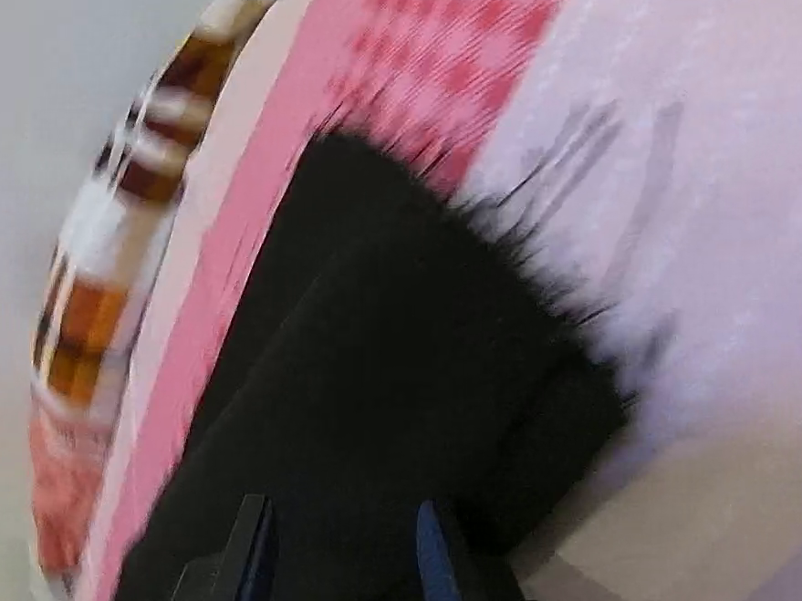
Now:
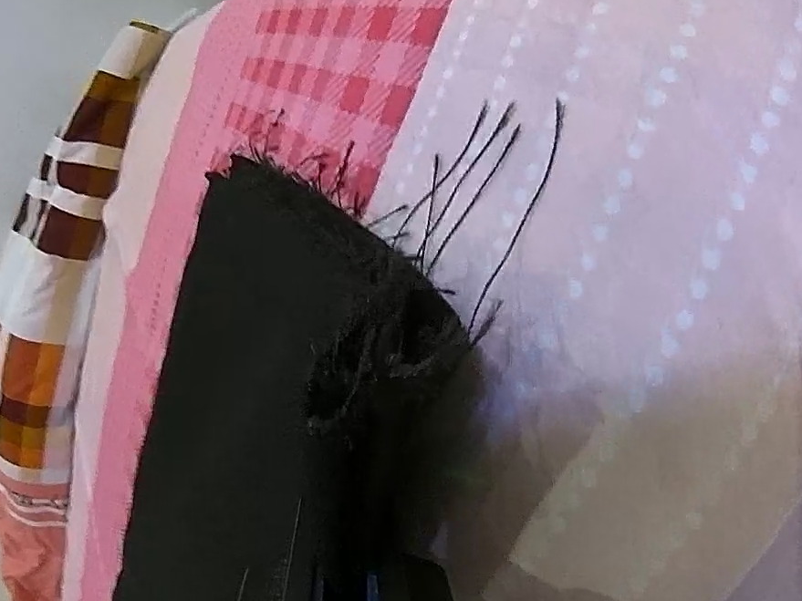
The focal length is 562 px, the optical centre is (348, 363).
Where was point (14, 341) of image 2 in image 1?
[80, 278]
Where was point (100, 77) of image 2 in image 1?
[198, 33]
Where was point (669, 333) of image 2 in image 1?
[729, 334]
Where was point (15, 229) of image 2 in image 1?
[97, 167]
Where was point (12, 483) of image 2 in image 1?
[57, 418]
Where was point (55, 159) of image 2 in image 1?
[146, 101]
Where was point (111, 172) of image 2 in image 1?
[200, 125]
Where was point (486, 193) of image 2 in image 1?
[576, 187]
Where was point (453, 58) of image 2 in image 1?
[559, 56]
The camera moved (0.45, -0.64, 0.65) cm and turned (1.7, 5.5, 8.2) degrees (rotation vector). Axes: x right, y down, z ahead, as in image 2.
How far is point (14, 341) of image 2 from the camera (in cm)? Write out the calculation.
Match in image 1: (80, 278)
Lens distortion: too large to triangulate
Depth ≈ 58.1 cm
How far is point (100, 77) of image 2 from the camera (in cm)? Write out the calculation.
Match in image 1: (198, 33)
Lens distortion: too large to triangulate
Depth ≈ 50.7 cm
